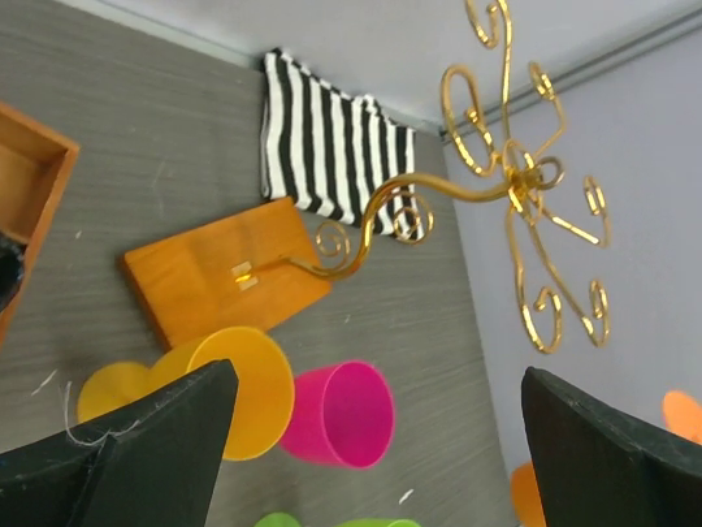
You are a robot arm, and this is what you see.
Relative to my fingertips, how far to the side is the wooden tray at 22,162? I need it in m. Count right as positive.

-0.280

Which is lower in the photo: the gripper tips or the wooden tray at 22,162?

the gripper tips

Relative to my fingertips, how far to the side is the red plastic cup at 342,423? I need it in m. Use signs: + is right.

-0.035

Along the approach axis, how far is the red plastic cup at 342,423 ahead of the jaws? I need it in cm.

12.7

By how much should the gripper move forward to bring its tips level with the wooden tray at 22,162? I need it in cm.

25.7

